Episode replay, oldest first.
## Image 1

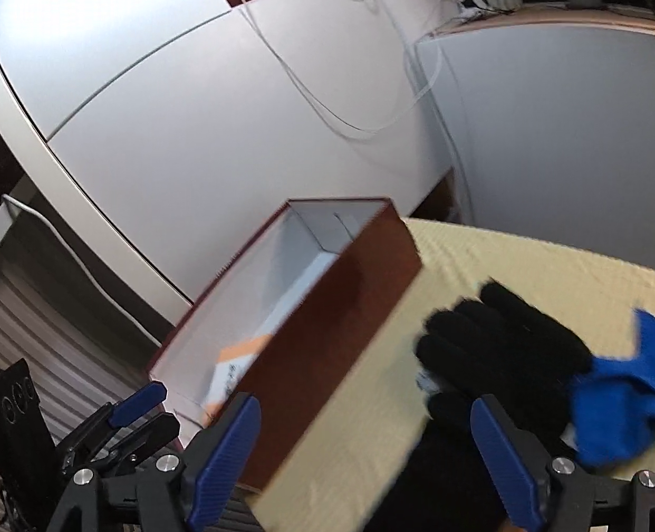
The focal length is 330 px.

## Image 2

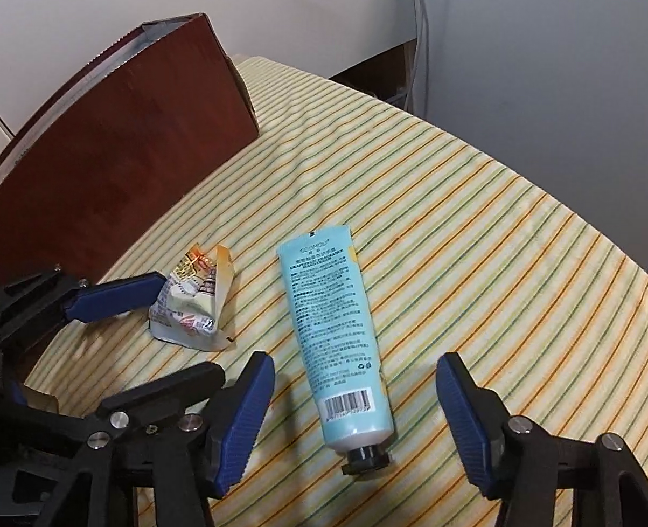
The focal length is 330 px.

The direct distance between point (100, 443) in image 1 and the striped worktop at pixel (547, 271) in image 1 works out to 427 mm.
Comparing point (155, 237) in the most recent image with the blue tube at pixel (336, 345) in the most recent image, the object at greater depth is point (155, 237) in the most recent image.
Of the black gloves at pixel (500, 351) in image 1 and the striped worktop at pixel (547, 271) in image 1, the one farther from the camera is the striped worktop.
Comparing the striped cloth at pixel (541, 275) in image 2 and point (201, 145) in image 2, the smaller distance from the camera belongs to the striped cloth at pixel (541, 275) in image 2.
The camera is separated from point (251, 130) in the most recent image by 216 mm.
